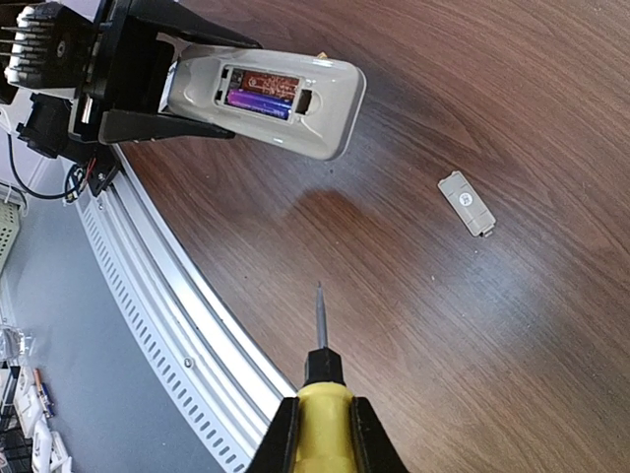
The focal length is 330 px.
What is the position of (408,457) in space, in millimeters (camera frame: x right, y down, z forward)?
(75, 189, 234)

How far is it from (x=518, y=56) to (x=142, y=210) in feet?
1.576

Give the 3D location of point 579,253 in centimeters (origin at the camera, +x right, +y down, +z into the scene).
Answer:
(21.9, 1.6, 22.2)

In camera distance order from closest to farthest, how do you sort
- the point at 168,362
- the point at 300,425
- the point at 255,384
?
the point at 300,425 < the point at 255,384 < the point at 168,362

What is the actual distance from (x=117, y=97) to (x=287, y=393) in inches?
10.66

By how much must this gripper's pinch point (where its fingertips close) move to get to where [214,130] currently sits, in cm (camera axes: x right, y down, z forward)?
(-6.1, -11.3, 8.5)

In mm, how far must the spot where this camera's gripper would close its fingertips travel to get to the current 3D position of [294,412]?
17

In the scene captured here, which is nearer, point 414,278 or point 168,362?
point 414,278

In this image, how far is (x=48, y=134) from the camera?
0.345 meters

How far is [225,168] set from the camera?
358mm

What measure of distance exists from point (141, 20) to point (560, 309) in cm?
35.5

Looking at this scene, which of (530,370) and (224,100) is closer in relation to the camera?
(224,100)

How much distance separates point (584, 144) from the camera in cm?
23.6

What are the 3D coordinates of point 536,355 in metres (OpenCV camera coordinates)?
(0.176, 0.098, 0.219)

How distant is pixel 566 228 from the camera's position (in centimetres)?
23.1

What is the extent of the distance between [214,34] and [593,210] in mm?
318

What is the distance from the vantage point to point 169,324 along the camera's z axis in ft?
1.107

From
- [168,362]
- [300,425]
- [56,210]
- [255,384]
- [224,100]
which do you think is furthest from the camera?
[56,210]

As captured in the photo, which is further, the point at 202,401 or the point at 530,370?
the point at 202,401

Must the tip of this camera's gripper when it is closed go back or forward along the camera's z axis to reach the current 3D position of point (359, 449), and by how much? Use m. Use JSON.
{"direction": "back", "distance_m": 0.027}

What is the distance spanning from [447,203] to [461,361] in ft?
0.433

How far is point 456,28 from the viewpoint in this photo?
0.993ft

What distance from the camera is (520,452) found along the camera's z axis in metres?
0.203

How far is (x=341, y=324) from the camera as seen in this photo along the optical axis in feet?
0.917

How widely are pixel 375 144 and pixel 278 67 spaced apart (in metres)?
0.169

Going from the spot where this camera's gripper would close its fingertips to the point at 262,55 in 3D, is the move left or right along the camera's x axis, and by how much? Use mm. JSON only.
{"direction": "left", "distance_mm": 32}

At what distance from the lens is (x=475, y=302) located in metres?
0.246
